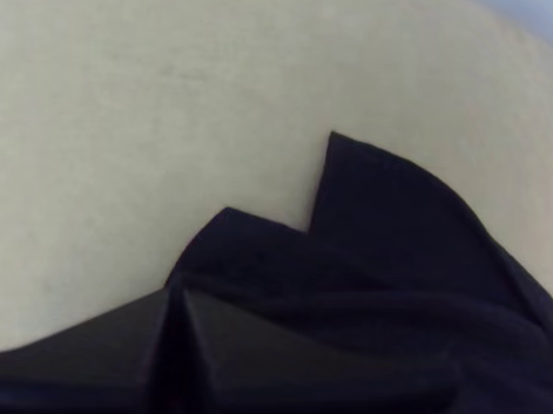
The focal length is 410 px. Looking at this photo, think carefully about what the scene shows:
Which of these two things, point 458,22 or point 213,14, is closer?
point 213,14

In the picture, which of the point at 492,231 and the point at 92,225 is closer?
the point at 92,225

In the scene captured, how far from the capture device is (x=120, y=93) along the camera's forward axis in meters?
0.19

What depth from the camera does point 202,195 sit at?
0.19 meters

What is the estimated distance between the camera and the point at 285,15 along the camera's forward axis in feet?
0.76

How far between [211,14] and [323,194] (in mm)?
123

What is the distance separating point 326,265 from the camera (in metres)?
0.20

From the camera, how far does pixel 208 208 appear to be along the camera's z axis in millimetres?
190

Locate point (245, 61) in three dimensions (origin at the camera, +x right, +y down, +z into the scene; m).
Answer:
(-0.015, -0.081, 0.216)

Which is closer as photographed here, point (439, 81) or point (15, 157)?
point (15, 157)

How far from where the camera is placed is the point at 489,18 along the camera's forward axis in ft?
0.98

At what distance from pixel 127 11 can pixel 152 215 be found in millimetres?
124

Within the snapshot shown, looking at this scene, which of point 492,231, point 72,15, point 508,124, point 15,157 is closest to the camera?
point 15,157

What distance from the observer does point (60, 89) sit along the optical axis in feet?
0.60

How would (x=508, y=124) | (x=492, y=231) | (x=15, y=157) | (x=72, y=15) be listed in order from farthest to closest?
(x=508, y=124), (x=492, y=231), (x=72, y=15), (x=15, y=157)

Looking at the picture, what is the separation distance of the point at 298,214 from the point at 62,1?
18.6 centimetres

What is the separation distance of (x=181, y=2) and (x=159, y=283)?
162mm

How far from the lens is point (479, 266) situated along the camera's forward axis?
219mm

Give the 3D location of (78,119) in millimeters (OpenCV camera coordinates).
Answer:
(-98, -45, 183)

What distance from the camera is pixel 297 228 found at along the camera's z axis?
200 millimetres

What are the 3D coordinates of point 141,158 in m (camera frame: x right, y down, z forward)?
(-0.065, -0.023, 0.187)

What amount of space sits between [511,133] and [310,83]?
0.17 meters

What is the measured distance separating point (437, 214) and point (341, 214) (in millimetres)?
62
